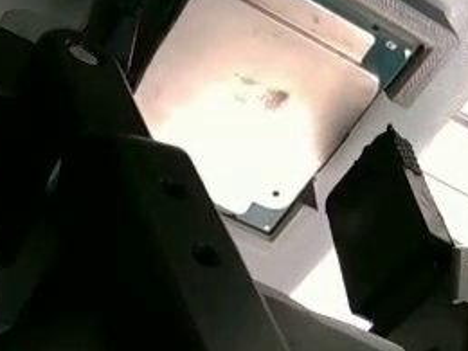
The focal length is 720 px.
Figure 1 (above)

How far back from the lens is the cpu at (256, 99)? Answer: 14.2 centimetres
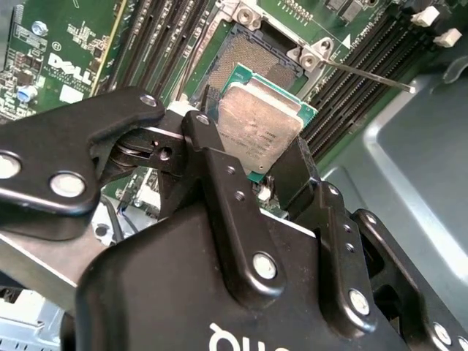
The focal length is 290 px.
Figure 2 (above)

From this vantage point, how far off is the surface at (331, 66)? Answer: 18.6 centimetres
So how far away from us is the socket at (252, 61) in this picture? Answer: 18.1 centimetres
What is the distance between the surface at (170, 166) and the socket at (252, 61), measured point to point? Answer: 10.2 centimetres
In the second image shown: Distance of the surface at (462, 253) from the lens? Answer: 12.7 centimetres
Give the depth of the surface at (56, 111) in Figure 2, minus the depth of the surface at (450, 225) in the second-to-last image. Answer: -11.2 centimetres
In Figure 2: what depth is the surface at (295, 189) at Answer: 13.6 centimetres
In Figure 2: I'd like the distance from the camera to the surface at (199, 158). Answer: 9.4 centimetres
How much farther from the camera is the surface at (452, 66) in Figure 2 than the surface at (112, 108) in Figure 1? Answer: 6.3 centimetres
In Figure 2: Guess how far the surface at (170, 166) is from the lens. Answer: 11.3 centimetres
